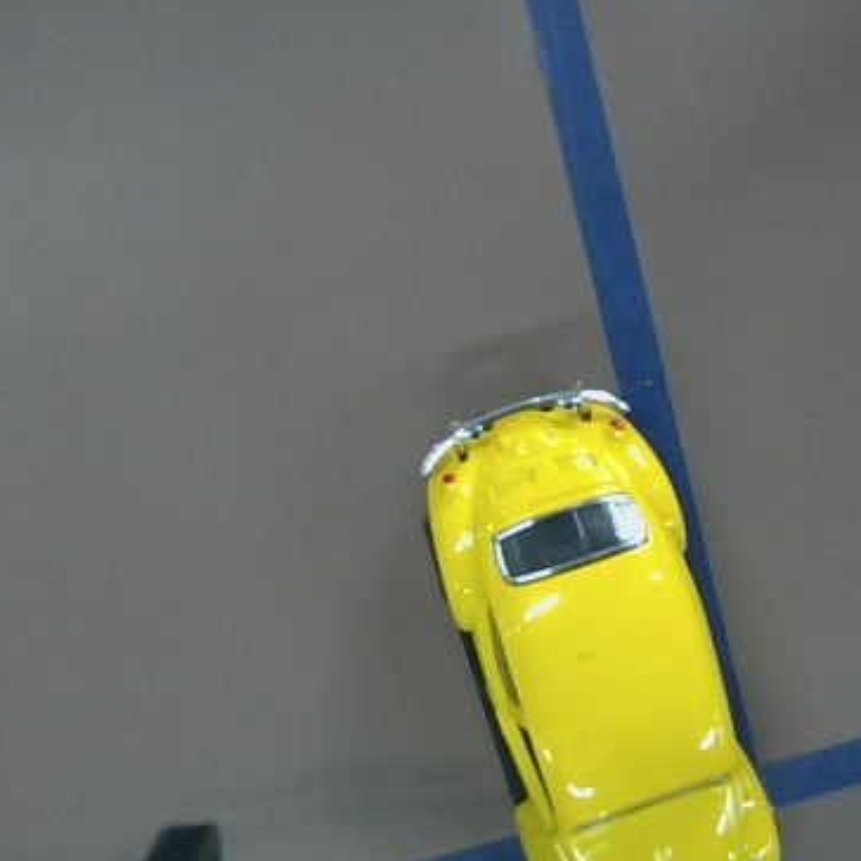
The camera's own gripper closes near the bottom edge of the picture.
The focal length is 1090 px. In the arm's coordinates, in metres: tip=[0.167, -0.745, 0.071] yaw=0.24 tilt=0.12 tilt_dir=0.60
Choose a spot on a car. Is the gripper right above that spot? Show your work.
Car: pixel (554, 519)
Spot straight below the gripper: (514, 761)
Gap right in the picture: about 0.006 m
Gap up in the picture: about 0.044 m
Picture right, in the arm's axes = (cos(yaw), sin(yaw)) = (cos(0.24), sin(0.24)) = (0.971, 0.238)
Picture up, in the arm's axes = (-sin(yaw), cos(yaw)) = (-0.238, 0.971)
Move = gap right * picture right + gap up * picture up = 0.006 * (0.971, 0.238) + 0.044 * (-0.238, 0.971) = (-0.005, 0.044) m
Goal = tip + move = (0.167, -0.745) + (-0.005, 0.044) = (0.162, -0.701) m
Length of the move = sqrt((-0.005)^2 + 0.044^2) = 0.044 m
Lined up (within 0.02 m)? 0.044 >= 0.02, so no
